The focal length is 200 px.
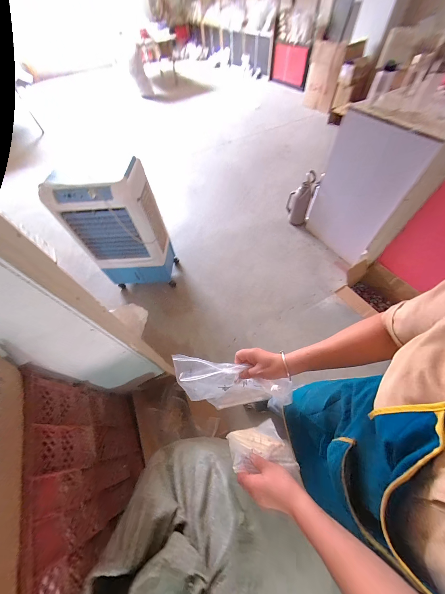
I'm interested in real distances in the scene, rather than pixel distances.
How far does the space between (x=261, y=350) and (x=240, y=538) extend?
1.703ft

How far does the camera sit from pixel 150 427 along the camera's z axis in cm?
101.8

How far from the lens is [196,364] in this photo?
0.510 metres

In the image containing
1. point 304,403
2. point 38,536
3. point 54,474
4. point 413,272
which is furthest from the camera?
point 413,272

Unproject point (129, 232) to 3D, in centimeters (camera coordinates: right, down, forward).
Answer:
(-57.0, -39.5, 124.6)

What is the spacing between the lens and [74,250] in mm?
2221

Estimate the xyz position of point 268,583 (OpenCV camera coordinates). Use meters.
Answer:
(0.118, 0.736, 0.521)

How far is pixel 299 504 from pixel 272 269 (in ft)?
5.542

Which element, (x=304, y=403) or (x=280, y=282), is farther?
(x=280, y=282)

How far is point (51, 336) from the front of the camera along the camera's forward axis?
51.2 centimetres

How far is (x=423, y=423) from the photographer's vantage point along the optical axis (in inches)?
8.56

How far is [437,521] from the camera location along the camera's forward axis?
0.602 feet

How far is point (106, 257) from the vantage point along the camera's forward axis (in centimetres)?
146.1

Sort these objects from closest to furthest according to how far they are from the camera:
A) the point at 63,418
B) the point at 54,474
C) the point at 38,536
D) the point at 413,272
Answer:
the point at 38,536 < the point at 54,474 < the point at 63,418 < the point at 413,272

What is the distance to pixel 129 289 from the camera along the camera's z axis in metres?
1.734

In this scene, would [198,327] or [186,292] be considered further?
[186,292]

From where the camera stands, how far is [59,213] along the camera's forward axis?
1126 millimetres

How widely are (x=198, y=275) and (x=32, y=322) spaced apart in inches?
56.79

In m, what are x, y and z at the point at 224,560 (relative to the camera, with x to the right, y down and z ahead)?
(0.004, 0.604, 0.465)

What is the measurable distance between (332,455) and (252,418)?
2.244 feet

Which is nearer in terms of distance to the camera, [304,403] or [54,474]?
[54,474]

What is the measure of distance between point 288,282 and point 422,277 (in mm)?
902

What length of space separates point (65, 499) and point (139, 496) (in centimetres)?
16.7
